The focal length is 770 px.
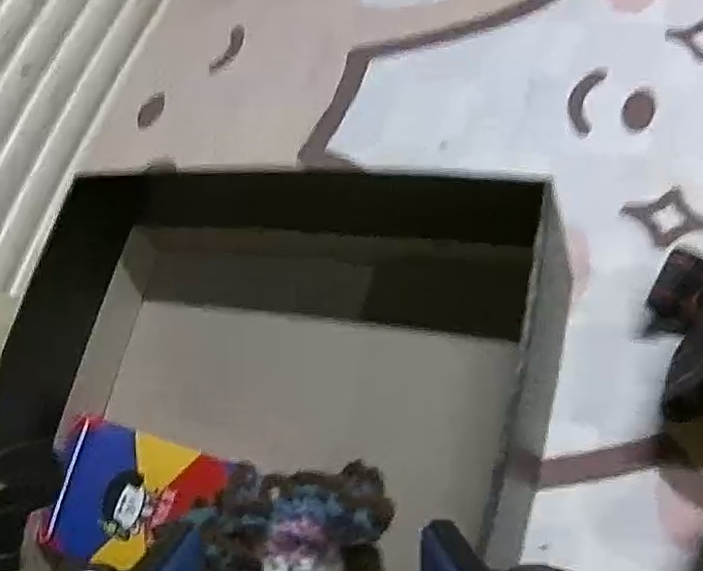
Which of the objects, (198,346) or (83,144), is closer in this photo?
(198,346)

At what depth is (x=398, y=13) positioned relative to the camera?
0.39 meters

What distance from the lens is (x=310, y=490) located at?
20.4cm

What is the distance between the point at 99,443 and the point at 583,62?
0.27m

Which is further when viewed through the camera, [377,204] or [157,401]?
[157,401]

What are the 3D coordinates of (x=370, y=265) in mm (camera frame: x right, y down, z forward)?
(8, -8, 317)

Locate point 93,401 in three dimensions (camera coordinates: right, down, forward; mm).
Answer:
(-114, 50, 326)

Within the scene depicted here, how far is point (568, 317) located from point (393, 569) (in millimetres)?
113

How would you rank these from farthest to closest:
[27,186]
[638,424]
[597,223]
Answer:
[27,186], [597,223], [638,424]

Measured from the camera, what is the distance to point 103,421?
1.015 ft

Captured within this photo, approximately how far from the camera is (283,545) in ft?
0.67

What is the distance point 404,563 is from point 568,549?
0.06m

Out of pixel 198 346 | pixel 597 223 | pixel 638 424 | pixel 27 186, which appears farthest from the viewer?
pixel 27 186

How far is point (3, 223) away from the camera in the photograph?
38.8 cm

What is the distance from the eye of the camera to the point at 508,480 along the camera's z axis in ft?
0.69

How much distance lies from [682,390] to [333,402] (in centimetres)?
13.3

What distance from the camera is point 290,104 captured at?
38.2 centimetres

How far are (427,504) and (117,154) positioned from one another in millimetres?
265

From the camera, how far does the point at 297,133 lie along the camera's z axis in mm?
371

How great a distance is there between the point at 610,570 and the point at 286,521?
0.11 metres

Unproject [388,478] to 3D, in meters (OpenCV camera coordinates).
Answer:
(0.014, 0.070, 0.276)

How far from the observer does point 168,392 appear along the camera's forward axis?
0.33 m
